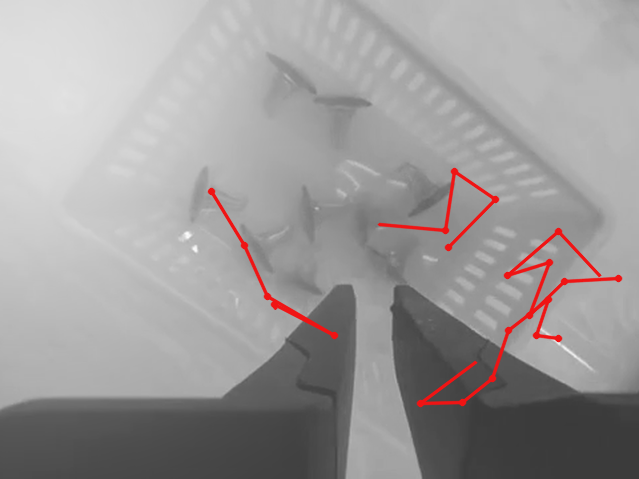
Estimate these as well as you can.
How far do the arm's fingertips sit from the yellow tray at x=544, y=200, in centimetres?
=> 9.2 centimeters.
